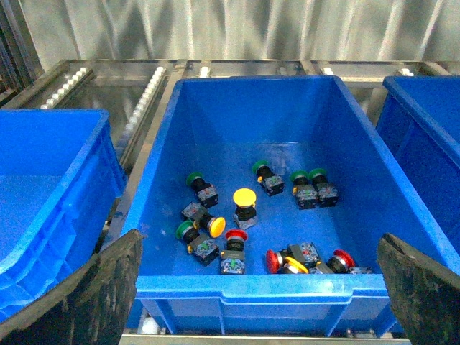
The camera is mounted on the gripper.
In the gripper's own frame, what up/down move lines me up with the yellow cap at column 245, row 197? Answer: down 22.7 cm
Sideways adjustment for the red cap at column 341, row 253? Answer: right 16.9 cm
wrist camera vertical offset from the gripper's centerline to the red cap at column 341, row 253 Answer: down 26.4 cm
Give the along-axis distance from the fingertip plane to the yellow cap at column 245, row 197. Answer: approximately 36.1 cm
